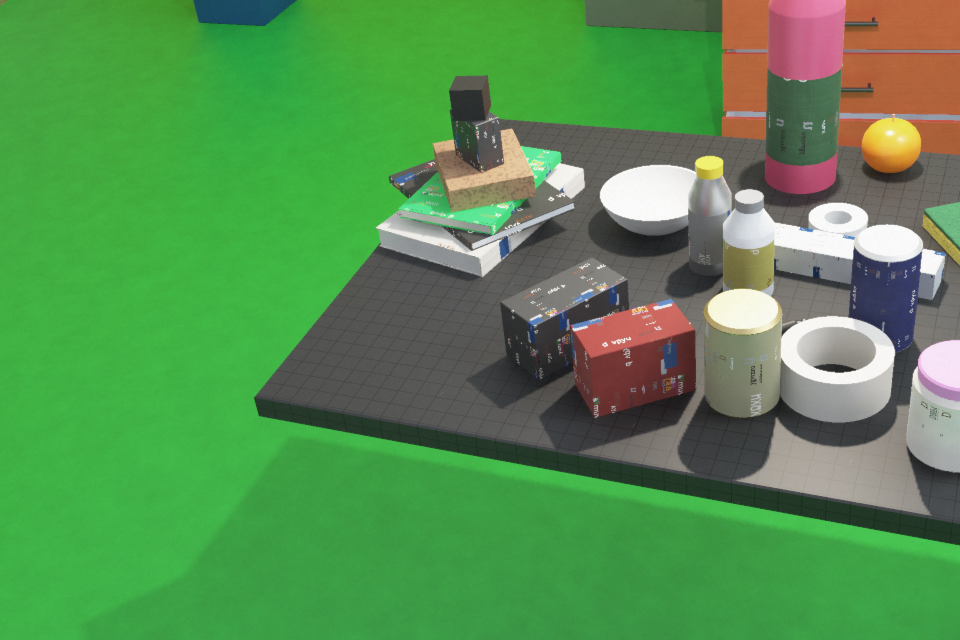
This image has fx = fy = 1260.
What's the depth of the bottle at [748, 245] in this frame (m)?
The camera is 1.36 meters from the bottle at [748, 245].
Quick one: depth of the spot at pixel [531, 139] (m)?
It's about 1.78 meters away.
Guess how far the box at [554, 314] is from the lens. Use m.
It's about 1.30 meters away.
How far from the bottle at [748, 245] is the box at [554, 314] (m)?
Around 0.23 meters, point to point.
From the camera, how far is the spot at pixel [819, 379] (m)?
Looks like 1.21 meters.
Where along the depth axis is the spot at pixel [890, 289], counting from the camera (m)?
That's 1.25 meters.
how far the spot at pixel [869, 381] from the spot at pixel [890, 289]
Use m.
The distance is about 0.11 meters.
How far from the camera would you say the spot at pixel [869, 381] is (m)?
Around 1.20 meters.
